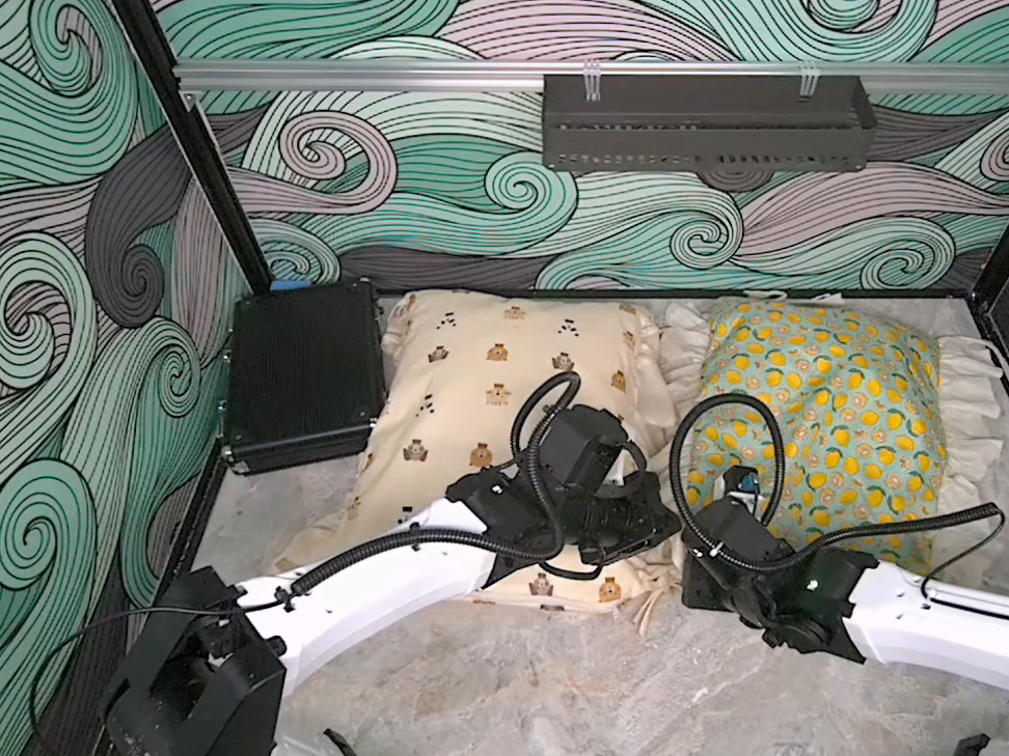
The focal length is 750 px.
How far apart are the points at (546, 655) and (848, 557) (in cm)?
40.0
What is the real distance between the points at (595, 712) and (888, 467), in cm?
46.3
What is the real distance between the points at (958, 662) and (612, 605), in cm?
41.9
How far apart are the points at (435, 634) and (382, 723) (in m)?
0.107
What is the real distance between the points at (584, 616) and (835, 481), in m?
0.357
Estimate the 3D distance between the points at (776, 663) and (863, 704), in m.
0.099
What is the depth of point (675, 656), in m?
0.866
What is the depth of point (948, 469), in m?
0.979
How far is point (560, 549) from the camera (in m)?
0.592
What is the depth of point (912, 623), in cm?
54.1
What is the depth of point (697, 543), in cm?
65.9
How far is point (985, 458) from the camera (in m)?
1.001
